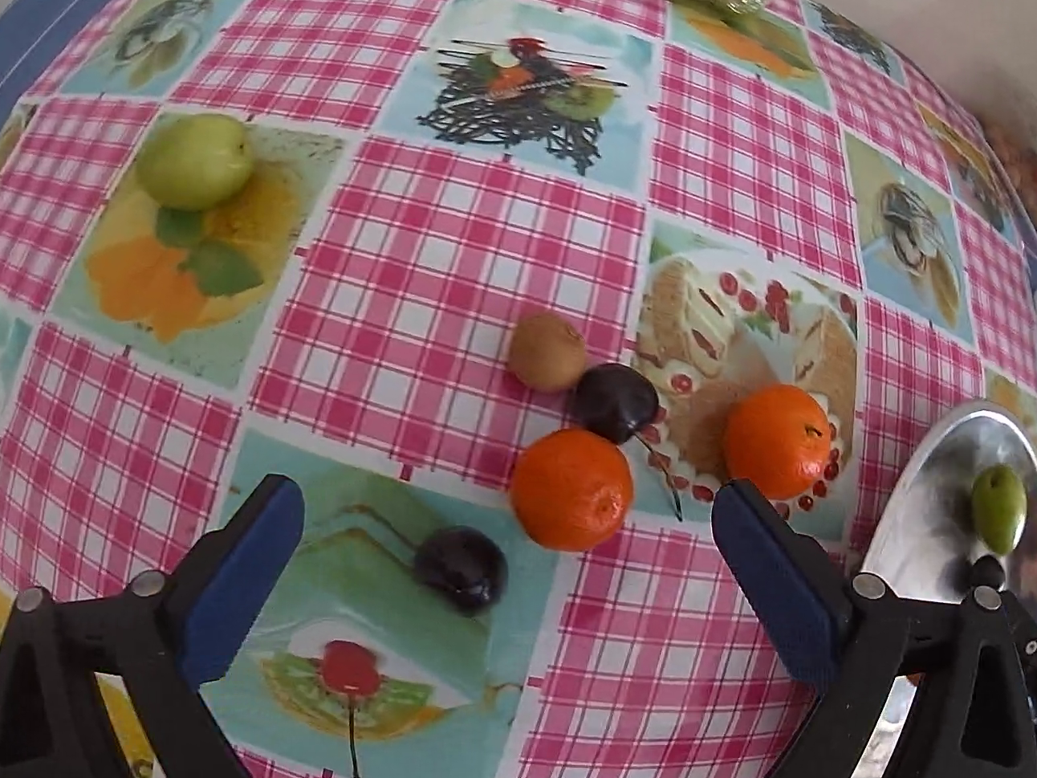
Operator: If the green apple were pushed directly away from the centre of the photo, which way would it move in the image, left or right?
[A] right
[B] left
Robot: B
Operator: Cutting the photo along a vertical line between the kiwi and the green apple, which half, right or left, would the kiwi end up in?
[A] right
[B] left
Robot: A
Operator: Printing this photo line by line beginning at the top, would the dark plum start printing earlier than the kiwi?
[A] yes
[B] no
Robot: B
